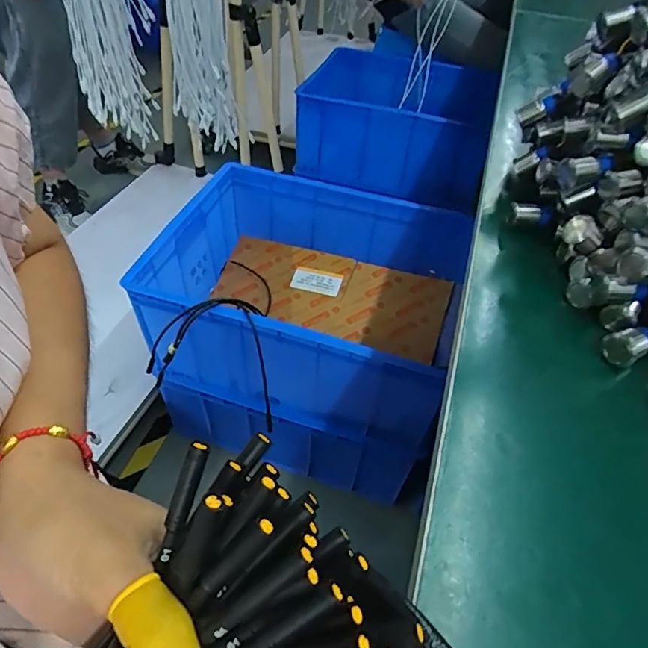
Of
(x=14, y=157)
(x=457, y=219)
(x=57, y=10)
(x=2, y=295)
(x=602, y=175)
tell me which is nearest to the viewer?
(x=2, y=295)

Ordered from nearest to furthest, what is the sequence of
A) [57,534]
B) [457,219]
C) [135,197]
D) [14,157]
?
[57,534] < [14,157] < [457,219] < [135,197]

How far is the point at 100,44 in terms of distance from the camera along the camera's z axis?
3.341 ft

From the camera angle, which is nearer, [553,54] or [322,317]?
[553,54]

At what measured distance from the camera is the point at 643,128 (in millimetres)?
320

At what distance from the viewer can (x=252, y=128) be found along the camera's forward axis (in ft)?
4.363

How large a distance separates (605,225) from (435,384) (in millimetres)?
364

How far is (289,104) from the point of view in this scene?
1552mm

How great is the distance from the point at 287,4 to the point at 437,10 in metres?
0.439

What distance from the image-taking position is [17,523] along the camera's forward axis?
0.639ft

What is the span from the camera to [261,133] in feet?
4.392

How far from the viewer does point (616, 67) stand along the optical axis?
14.25 inches

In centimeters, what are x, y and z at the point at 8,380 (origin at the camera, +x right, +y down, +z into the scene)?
(-15.7, 2.8, 23.3)

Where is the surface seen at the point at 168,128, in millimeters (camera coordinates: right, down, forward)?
(-459, -575, 1397)

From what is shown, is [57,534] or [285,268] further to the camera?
[285,268]

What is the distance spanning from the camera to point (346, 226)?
988 mm

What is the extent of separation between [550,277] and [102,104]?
1086 mm

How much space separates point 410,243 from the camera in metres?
0.956

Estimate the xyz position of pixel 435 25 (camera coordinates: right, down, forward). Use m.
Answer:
(0.326, -0.876, 1.424)

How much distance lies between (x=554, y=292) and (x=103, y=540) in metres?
0.328

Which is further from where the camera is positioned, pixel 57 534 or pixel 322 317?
pixel 322 317

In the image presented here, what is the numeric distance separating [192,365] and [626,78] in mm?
716

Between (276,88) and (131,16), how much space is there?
1.788 ft
